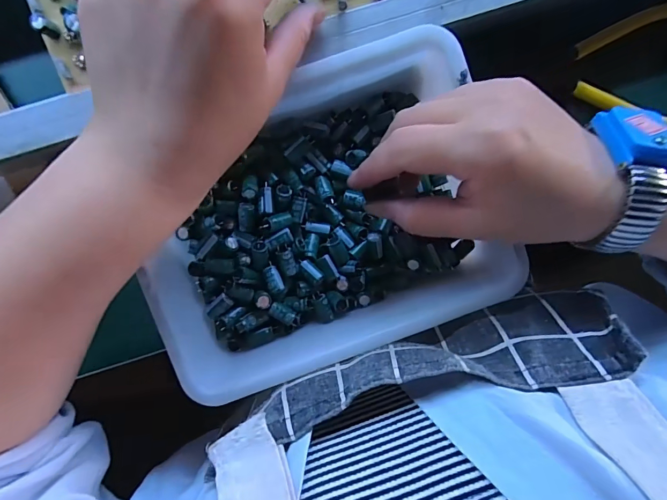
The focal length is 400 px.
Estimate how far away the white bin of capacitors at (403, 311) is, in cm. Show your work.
Opposite edges: (178, 382), (526, 252)
Physical size: about 22.1 cm
Apparent size = sqrt((526 - 178)^2 + (382 - 252)^2) = 371 px
Depth = focal length * physical size / apparent size = 400 * 22.1 / 371 = 23.8 cm
